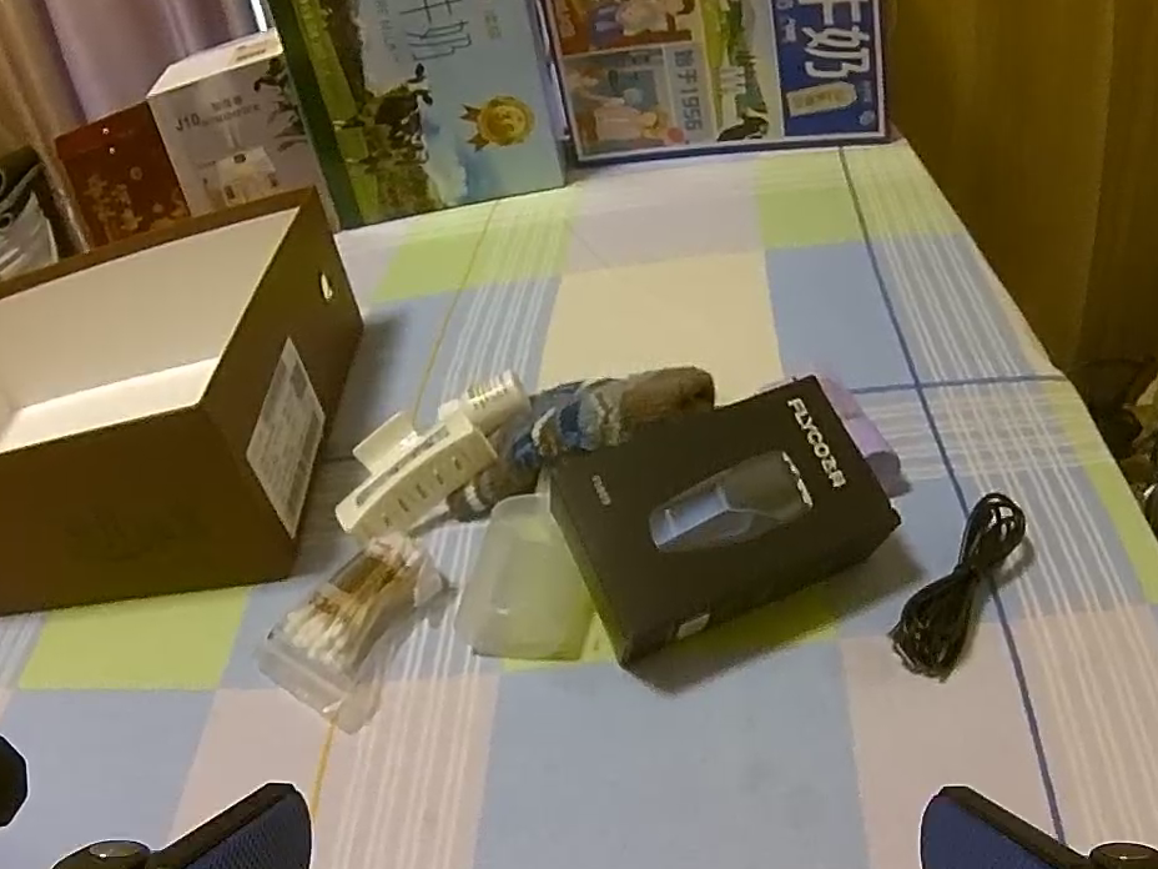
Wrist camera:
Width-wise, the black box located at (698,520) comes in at 0.084 m.
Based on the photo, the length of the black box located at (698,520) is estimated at 0.126 m.
